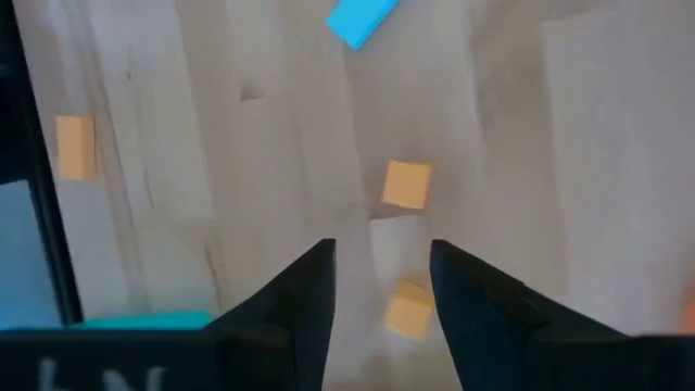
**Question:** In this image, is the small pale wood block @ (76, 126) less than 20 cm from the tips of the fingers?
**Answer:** No

